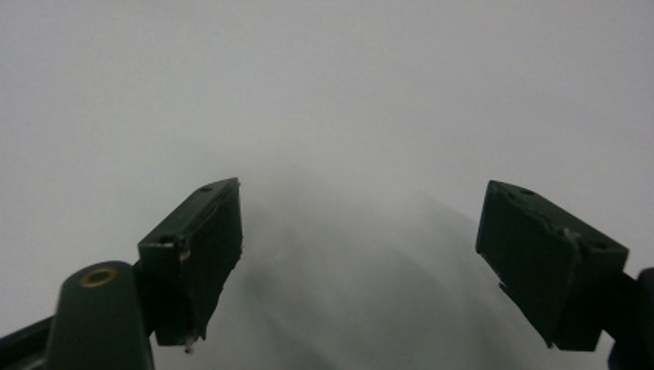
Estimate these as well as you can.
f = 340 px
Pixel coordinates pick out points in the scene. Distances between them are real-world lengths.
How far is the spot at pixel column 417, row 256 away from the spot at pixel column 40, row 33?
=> Around 218 mm
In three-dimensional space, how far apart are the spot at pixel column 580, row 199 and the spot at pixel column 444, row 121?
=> Around 70 mm
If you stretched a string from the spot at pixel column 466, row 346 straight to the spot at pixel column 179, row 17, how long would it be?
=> Around 206 mm
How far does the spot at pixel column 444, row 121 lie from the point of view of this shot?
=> Around 167 mm
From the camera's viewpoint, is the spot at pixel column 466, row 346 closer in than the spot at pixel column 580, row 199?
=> Yep
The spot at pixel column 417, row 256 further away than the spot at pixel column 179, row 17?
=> Nope
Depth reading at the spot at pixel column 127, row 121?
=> Around 154 mm
